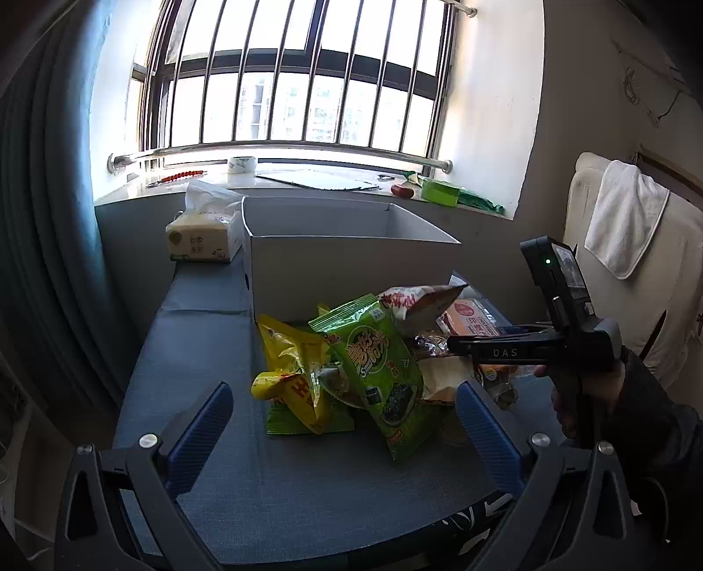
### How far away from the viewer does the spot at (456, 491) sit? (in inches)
7.3 in

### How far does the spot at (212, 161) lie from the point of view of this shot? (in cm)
85.2 cm

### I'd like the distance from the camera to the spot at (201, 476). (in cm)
16.6 cm

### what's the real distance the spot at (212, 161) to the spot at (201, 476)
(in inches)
41.6 in

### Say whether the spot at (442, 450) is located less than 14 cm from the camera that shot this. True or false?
false

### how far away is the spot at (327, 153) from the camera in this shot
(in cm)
97.0 cm

